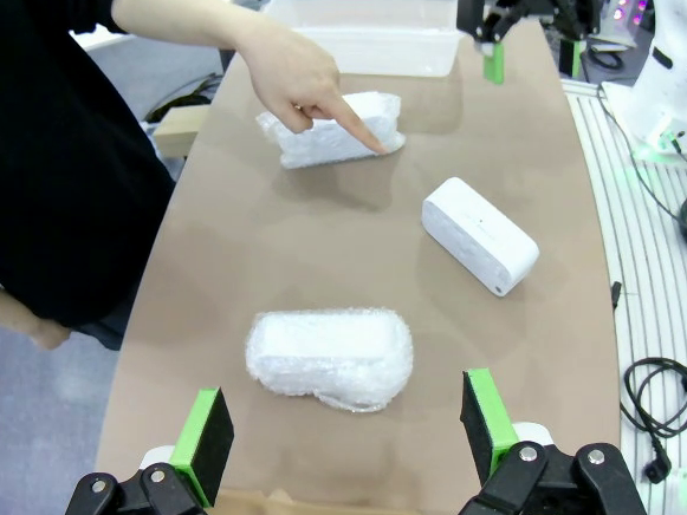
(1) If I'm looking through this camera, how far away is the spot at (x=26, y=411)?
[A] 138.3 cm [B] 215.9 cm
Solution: A
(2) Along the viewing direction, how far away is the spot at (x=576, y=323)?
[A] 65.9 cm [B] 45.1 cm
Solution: B
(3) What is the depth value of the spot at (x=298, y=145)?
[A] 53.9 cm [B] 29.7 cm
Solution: A
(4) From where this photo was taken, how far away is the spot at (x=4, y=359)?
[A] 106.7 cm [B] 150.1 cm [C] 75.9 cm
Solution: B
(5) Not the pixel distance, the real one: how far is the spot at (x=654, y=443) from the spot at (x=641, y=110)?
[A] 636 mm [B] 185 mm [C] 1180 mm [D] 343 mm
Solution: A
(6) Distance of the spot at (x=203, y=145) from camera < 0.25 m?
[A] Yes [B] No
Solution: B
